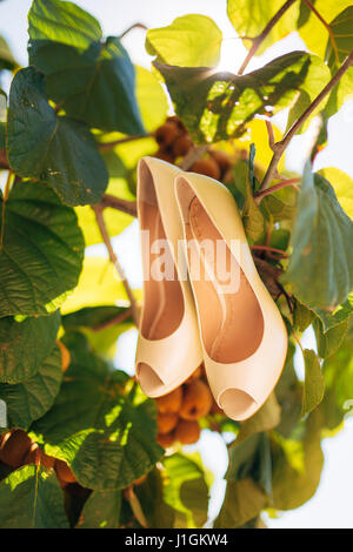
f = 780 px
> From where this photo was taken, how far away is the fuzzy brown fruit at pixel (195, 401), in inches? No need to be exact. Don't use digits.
Thirty-two inches.
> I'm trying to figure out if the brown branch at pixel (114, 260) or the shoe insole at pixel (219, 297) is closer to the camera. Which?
The shoe insole.
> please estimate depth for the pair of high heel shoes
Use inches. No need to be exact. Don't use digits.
Twenty-eight inches.
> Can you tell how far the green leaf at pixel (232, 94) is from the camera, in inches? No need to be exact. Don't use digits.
Twenty-eight inches.
